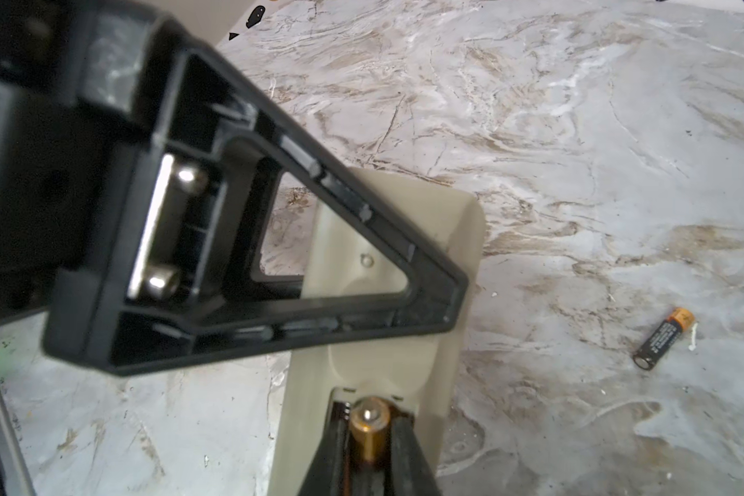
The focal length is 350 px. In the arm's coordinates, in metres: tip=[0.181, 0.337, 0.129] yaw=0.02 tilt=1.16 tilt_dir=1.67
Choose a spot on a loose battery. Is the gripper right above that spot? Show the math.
Loose battery: at (662, 338)
Where the gripper would land: (364, 439)
Error right in the image ≈ 0.150 m
Error up in the image ≈ 0.062 m
Image right, in the arm's axes = (cos(yaw), sin(yaw)) = (cos(0.02), sin(0.02)) = (1.000, 0.020)
Image up, in the arm's axes = (-sin(yaw), cos(yaw)) = (-0.020, 1.000)
Move = error right × image right + error up × image up = 0.150 × (1.000, 0.020) + 0.062 × (-0.020, 1.000) = (0.149, 0.065) m
Target = tip + move = (0.181, 0.337) + (0.149, 0.065) = (0.330, 0.402) m
Distance to move = √(0.149² + 0.065²) = 0.163 m
Lined up (within 0.02 m)? 0.163 ≥ 0.02, so no
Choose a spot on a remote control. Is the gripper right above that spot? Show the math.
Remote control: at (391, 360)
Where the gripper would land: (364, 439)
Error right in the image ≈ 0.009 m
Error up in the image ≈ 0.016 m
Image right, in the arm's axes = (cos(yaw), sin(yaw)) = (cos(0.02), sin(0.02)) = (1.000, 0.020)
Image up, in the arm's axes = (-sin(yaw), cos(yaw)) = (-0.020, 1.000)
Move = error right × image right + error up × image up = 0.009 × (1.000, 0.020) + 0.016 × (-0.020, 1.000) = (0.009, 0.016) m
Target = tip + move = (0.181, 0.337) + (0.009, 0.016) = (0.190, 0.353) m
Distance to move = √(0.009² + 0.016²) = 0.018 m
Lined up (within 0.02 m)? 0.018 < 0.02, so yes
